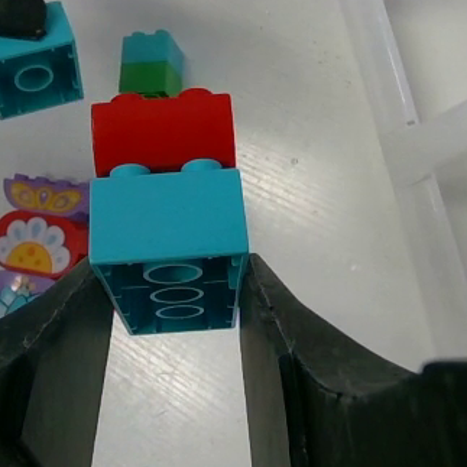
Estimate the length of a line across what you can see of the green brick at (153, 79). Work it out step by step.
Physical size ≈ 4.0 cm
Edges: (120, 79), (181, 79)
Size in the image = 181 - 120 = 61 px
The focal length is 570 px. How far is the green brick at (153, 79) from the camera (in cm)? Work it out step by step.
Distance from the camera = focal length · physical size / size in the image = 570 · 4.0 / 61 = 37.4 cm
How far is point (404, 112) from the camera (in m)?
0.30
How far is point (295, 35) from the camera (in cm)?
36.7
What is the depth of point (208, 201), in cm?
11.6
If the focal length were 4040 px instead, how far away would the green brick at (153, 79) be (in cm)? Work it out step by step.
Distance from the camera = focal length · physical size / size in the image = 4040 · 4.0 / 61 = 264.9 cm
